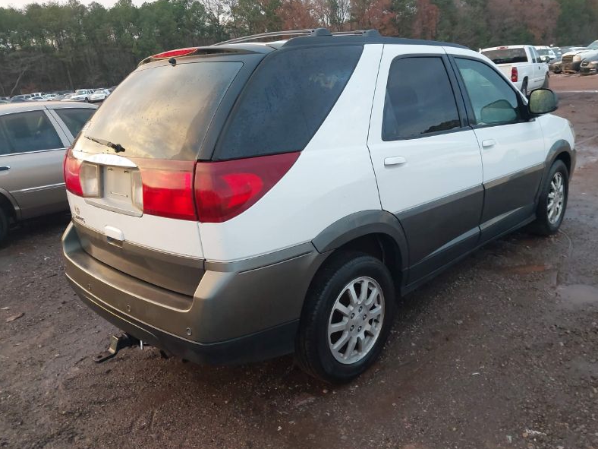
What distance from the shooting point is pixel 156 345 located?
2446mm

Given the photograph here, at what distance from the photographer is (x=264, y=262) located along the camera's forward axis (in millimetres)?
2211

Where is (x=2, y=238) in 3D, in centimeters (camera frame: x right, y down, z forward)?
(-350, 16, 570)

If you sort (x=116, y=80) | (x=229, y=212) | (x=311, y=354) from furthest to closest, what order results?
(x=116, y=80) > (x=311, y=354) > (x=229, y=212)

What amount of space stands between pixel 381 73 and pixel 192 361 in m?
1.96

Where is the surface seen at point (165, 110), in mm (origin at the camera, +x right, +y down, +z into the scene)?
(-684, -581, 2451)

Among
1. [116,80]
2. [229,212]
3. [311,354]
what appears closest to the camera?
[229,212]

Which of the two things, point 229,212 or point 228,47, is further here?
point 228,47

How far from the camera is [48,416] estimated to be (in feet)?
8.91

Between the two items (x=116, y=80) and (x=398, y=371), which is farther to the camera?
(x=116, y=80)

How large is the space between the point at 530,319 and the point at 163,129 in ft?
9.07

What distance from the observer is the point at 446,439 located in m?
2.34

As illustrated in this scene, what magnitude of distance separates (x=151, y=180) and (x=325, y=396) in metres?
1.54

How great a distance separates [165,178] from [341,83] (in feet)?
3.65

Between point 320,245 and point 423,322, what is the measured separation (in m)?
1.43

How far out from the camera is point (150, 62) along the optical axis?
2947 millimetres

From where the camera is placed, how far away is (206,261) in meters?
2.17

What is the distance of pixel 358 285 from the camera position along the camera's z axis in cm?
277

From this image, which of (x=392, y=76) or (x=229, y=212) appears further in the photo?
(x=392, y=76)

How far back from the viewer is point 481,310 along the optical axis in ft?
11.6

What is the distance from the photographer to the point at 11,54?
7239 cm

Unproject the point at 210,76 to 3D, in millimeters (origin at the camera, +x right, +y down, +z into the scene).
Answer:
(-444, -743, 2407)

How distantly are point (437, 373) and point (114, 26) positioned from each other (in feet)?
293
